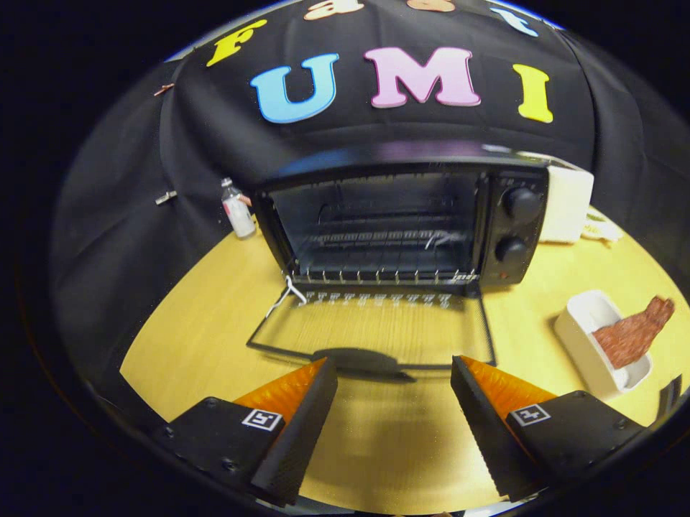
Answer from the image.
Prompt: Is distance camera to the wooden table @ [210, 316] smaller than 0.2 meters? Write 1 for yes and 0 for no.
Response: 0

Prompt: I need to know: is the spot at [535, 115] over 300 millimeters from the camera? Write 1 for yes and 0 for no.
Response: 1

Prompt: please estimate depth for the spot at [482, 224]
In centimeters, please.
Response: Maybe 20.7 centimeters.

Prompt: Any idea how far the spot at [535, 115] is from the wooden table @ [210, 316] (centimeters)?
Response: Best guess: 111.6 centimeters.

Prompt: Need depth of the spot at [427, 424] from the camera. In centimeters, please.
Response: Looks like 14.5 centimeters.

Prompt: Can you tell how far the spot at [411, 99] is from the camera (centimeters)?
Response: 55.4 centimeters from the camera.

